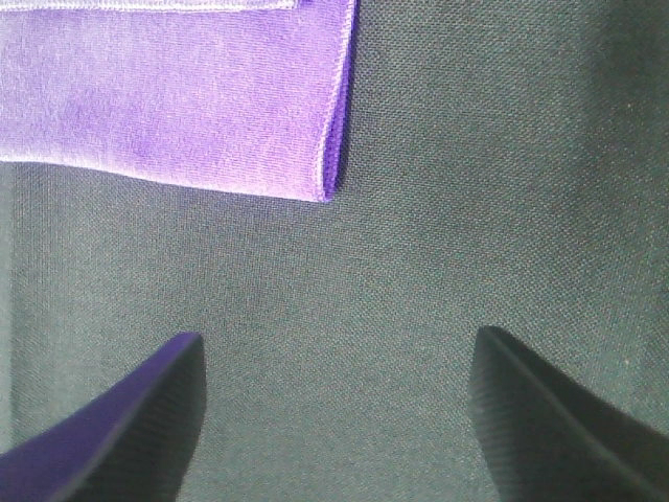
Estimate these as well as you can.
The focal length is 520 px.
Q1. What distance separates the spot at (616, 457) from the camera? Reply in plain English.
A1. The depth of the spot at (616, 457) is 2.7 inches.

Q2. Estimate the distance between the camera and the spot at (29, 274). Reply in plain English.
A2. By my estimate, the spot at (29, 274) is 11.9 inches from the camera.

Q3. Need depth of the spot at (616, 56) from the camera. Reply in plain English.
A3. The range from the camera to the spot at (616, 56) is 8.5 inches.

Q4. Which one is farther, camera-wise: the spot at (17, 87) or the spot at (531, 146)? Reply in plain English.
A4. Of the spot at (17, 87) and the spot at (531, 146), the more remote from the camera is the spot at (17, 87).

